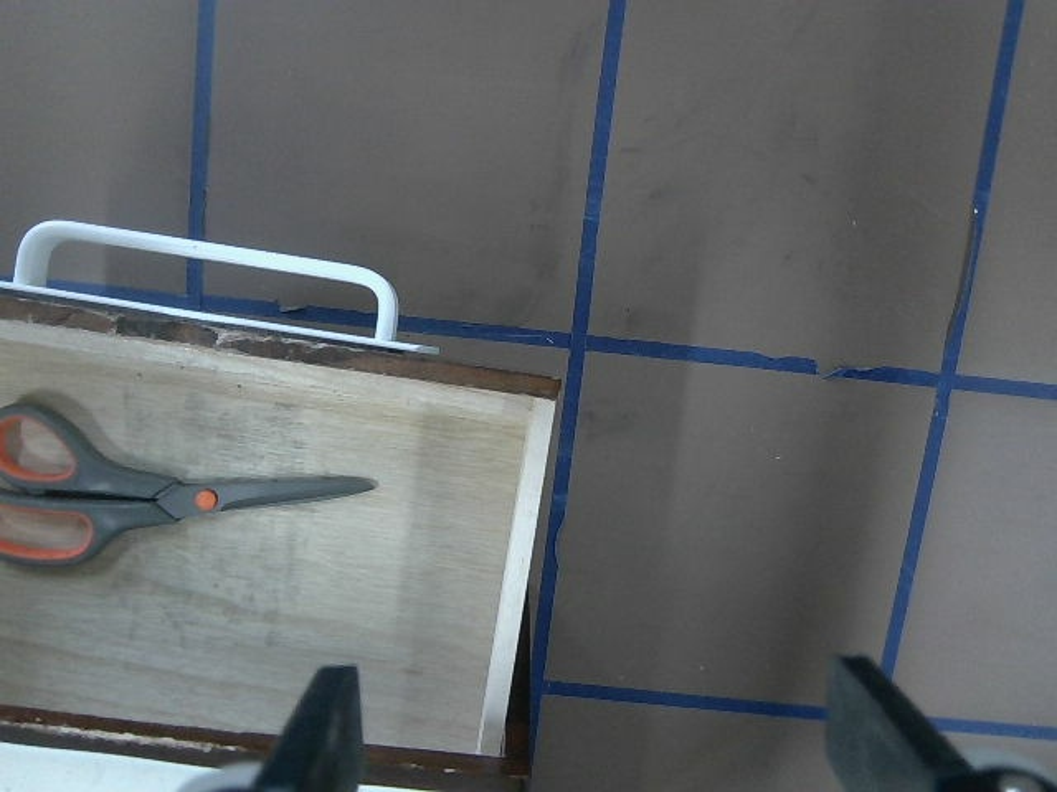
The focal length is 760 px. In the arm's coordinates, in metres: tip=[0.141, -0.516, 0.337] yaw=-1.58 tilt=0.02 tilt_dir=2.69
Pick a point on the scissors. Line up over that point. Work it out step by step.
Scissors: at (78, 499)
Going straight down, the gripper lands at: (555, 429)
Offset right in the picture ≈ -0.226 m
Offset up in the picture ≈ -0.007 m
Picture right, in the arm's axes = (cos(yaw), sin(yaw)) = (cos(-1.58), sin(-1.58)) = (-0.009, -1.000)
Picture up, in the arm's axes = (-sin(yaw), cos(yaw)) = (1.000, -0.009)
Move = offset right × picture right + offset up × picture up = -0.226 × (-0.009, -1.000) + (-0.007) × (1.000, -0.009) = (-0.005, 0.226) m
Target = tip + move = (0.141, -0.516) + (-0.005, 0.226) = (0.136, -0.290) m
Length of the move = √((-0.005)² + 0.226²) = 0.226 m
Lined up to begin with (within 0.02 m)? 0.226 ≥ 0.02, so no
